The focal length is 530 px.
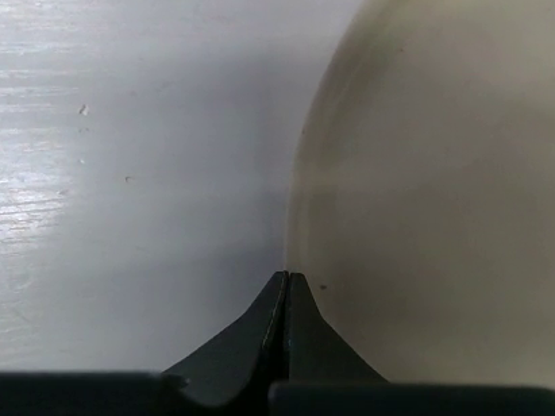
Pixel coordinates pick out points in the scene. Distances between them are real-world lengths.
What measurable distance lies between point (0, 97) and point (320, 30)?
3.10 inches

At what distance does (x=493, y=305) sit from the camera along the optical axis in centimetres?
15.5

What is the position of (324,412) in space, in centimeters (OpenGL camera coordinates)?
(0.3, -1.2, -3.2)

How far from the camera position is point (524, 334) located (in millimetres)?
159

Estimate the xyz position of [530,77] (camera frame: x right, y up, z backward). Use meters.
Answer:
(0.068, 0.035, -0.139)

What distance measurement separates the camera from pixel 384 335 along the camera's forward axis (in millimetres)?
155

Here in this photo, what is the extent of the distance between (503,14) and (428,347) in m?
0.10

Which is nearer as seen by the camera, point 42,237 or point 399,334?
point 42,237

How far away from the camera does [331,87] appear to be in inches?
5.53

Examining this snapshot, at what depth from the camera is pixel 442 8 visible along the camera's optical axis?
0.14m

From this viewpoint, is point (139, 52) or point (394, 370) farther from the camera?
point (394, 370)

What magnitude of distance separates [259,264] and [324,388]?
119 millimetres

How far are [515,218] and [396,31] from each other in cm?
6.3

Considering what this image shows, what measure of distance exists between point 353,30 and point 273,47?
0.071 feet

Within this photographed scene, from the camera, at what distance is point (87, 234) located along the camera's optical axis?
13.8cm

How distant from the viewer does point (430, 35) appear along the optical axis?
13.6 centimetres

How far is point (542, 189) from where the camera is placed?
0.15 m

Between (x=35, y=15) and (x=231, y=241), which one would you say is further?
(x=231, y=241)

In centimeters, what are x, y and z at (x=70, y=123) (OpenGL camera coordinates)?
(-4.9, 2.0, -13.0)

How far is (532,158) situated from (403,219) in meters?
0.04

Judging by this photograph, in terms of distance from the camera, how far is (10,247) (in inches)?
5.29
